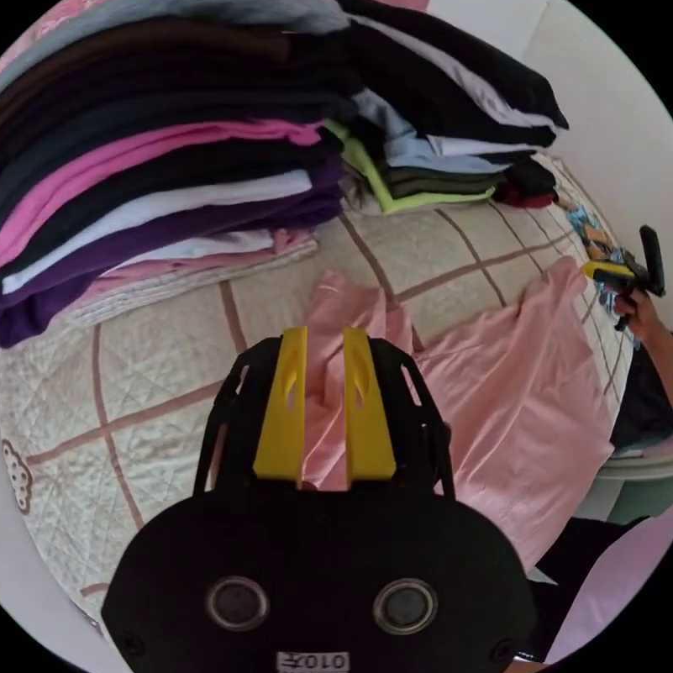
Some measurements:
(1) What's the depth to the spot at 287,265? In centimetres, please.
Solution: 28.8 centimetres
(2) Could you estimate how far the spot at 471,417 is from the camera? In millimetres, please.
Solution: 269 millimetres
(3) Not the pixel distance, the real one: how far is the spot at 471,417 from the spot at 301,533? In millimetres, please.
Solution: 297 millimetres
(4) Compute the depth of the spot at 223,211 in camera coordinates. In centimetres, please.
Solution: 16.4 centimetres
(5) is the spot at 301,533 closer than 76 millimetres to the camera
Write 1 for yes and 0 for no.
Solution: 1
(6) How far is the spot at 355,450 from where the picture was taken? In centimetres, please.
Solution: 6.8 centimetres
